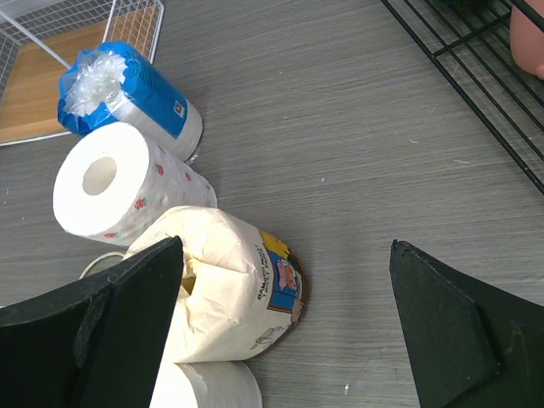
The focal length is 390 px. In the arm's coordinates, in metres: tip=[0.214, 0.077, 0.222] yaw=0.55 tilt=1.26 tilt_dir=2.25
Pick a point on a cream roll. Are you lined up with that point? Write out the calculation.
Cream roll: at (235, 292)
Going straight down, the gripper lands at: (374, 306)
Offset right in the image ≈ -0.073 m
Offset up in the image ≈ -0.001 m
Image right, in the arm's axes = (cos(yaw), sin(yaw)) = (cos(0.55), sin(0.55)) = (0.853, 0.523)
Image up, in the arm's axes = (-sin(yaw), cos(yaw)) = (-0.523, 0.853)
Move = offset right * image right + offset up * image up = -0.073 * (0.853, 0.523) + (-0.001) * (-0.523, 0.853) = (-0.062, -0.039) m
Target = tip + move = (0.214, 0.077) + (-0.062, -0.039) = (0.152, 0.038) m
Distance to move = sqrt((-0.062)^2 + (-0.039)^2) = 0.073 m
Lined up (within 0.02 m)? 0.073 >= 0.02, so no
